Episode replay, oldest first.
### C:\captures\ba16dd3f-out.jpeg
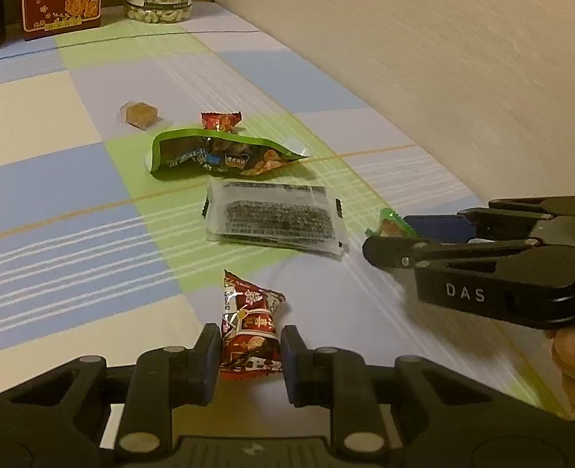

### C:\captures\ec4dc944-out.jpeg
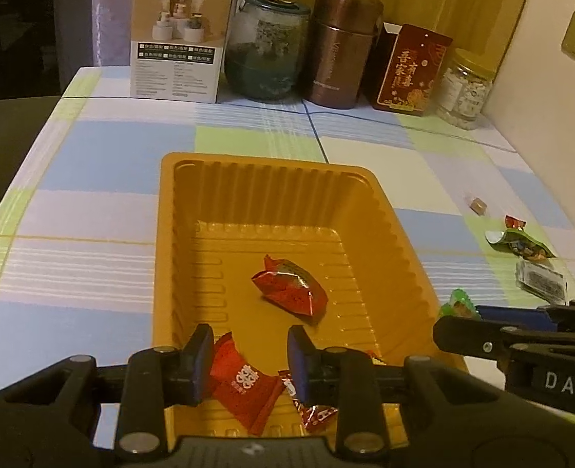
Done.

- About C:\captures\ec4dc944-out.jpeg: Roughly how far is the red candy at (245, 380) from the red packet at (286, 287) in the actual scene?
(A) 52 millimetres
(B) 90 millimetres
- (B) 90 millimetres
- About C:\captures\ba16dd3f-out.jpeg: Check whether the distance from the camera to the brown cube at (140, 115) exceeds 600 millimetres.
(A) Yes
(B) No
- (B) No
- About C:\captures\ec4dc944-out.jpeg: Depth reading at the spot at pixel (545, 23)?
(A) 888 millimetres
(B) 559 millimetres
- (B) 559 millimetres
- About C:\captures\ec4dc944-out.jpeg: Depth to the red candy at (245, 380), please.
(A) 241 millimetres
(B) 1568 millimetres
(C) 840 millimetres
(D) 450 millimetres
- (A) 241 millimetres
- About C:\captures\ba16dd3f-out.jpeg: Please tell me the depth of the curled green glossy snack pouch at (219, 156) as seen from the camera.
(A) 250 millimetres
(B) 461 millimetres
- (A) 250 millimetres
